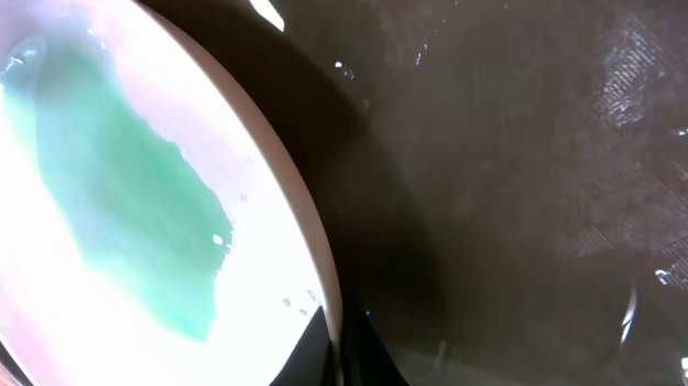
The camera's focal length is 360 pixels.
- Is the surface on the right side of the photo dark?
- Yes, it's dark brown.
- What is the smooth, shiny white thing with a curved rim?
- Probably a plate or shallow dish
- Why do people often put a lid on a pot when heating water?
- A lid traps heat and steam, so the water boils faster.
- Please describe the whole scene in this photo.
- A smooth, shiny white object with a curved rim, probably a plate or shallow dish, fills the left side, with a green tint and small droplets on it. It is over a dark brown, glossy surface that looks wet. Dark pointed tips, probably the gripper's, reach in from the bottom edge by the rim.
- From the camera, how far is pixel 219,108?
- Roughly 92 mm.
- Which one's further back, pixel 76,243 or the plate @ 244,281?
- Pixel 76,243.
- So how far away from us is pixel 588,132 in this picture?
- Roughly 63 mm.
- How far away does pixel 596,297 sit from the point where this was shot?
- Roughly 71 mm.
